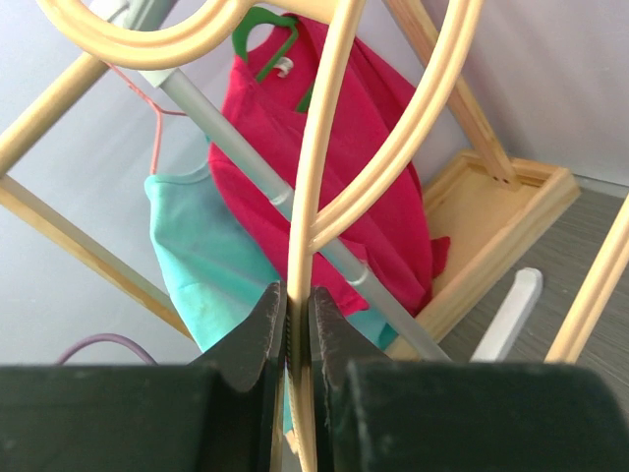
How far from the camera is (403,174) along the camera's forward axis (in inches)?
25.49

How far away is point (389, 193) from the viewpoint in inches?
24.76

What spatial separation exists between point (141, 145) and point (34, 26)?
19.6cm

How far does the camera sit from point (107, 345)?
73.1 centimetres

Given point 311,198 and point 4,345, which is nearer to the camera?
point 311,198

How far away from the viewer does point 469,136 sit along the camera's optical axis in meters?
0.690

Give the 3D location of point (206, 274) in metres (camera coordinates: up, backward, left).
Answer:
(-0.033, -0.357, 0.091)

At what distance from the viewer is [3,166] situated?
1.496 ft

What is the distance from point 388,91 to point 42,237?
0.593m

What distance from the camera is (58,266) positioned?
66.5cm

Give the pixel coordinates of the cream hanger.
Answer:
(313, 187)

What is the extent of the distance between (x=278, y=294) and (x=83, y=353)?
733 millimetres

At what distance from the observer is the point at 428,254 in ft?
2.214

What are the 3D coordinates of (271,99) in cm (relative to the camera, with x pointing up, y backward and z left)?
(15.6, -48.8, 4.9)

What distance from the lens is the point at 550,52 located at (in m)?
0.536

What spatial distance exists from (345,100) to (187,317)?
39.5cm

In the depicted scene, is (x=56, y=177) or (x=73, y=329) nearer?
(x=56, y=177)
